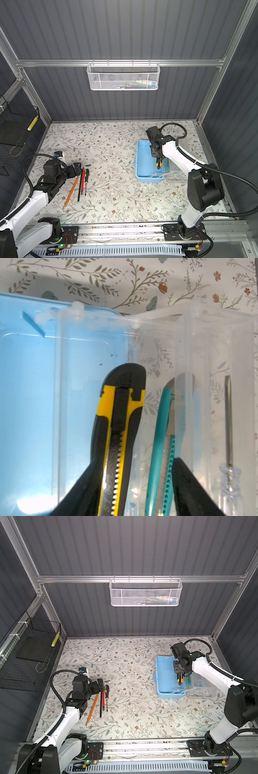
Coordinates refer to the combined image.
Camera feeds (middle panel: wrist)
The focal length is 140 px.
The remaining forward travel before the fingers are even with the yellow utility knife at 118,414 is 3.4 cm.
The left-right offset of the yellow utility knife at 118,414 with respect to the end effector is 1.5 cm to the left.
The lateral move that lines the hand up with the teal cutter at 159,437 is 2.1 cm to the right.
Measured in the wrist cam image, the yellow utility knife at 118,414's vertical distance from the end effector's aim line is 1.3 cm up.
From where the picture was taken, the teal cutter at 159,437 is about 13.3 cm away.
